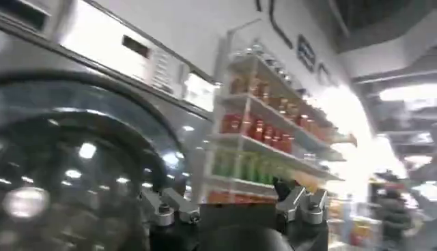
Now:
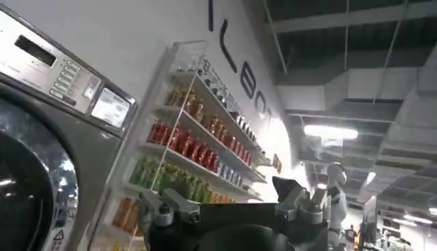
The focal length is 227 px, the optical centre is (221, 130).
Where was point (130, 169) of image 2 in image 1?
[210, 162]
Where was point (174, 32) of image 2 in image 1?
[225, 21]
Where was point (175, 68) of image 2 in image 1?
[233, 56]
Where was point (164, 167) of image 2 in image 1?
[242, 155]
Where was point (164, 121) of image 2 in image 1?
[233, 110]
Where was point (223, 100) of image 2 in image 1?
[287, 78]
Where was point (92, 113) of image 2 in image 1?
[186, 99]
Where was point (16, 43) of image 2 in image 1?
[121, 43]
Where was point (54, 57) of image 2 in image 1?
[149, 50]
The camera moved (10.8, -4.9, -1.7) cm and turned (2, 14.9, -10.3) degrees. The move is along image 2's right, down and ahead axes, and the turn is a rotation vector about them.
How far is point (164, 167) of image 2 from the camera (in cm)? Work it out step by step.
In image 1: (242, 155)
Lens distortion: small
Corrected for the turn = (242, 155) rotated by (-2, -14.9, 10.3) degrees = (177, 161)
Shift in x = 177 - 164 = 13 px
Pixels from centre = 177 - 221 = -44 px
Depth = (focal length · move right - pixels from centre · move ahead) / shift = (227 · 10.8 - (-44) · (-1.7)) / 13 = (2451.6 - 74.8) / 13 = 2376.8 / 13 = 182.8 cm
